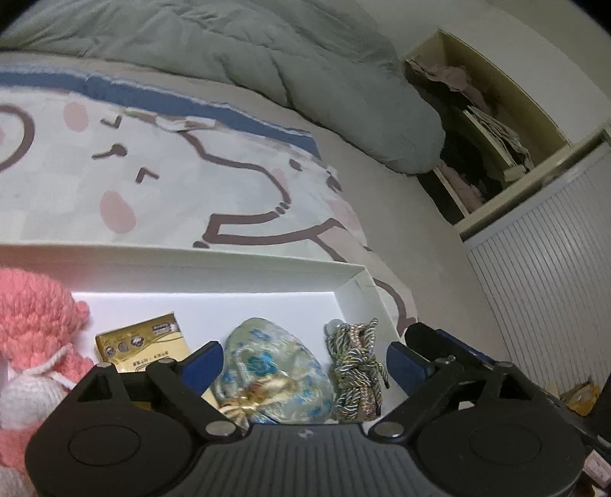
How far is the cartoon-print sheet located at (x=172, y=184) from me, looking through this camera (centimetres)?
23.6 centimetres.
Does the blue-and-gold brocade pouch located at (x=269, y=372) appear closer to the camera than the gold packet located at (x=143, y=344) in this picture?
Nope.
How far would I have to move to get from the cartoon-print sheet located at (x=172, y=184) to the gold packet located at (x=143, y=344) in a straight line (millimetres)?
164 millimetres.
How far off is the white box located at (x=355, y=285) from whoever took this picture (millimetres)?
297 millimetres.
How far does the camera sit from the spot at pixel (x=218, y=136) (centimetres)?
30.5 centimetres.
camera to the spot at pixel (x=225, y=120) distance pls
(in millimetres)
346 millimetres.
